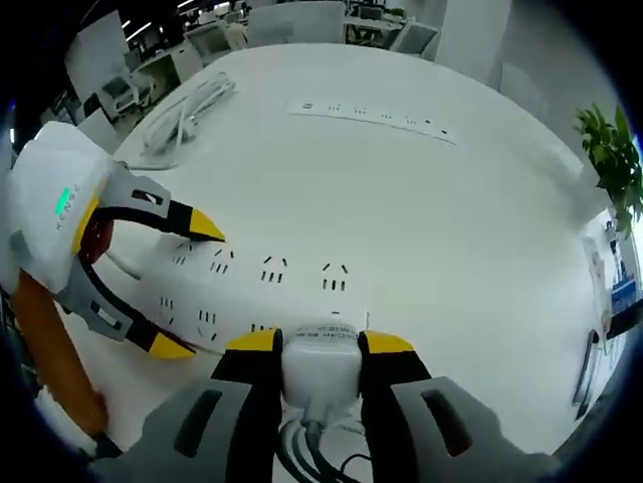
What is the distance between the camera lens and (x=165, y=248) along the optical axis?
17.0 centimetres

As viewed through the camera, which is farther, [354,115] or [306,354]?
[354,115]

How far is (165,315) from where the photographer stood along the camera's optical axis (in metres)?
0.137

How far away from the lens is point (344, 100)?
306mm

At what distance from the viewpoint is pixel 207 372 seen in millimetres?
140

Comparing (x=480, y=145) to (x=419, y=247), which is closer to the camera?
(x=419, y=247)

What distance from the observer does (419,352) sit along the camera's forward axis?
0.480 feet

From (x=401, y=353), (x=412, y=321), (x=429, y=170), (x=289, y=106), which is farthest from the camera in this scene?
(x=289, y=106)

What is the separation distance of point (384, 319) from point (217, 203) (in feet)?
0.674

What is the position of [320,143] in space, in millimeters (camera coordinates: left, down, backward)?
(0, -125, -252)

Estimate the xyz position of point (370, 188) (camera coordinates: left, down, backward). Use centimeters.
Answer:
(-5.3, -5.6, -21.9)

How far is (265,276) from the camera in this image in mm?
154

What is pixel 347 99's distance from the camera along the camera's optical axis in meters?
0.308

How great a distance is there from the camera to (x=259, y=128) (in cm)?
27.1

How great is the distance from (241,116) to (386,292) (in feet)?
1.098

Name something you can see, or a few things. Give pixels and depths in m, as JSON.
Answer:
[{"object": "charger", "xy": [322, 362], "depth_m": 0.077}]

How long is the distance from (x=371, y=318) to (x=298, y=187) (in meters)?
0.148

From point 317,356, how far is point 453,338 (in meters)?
0.146
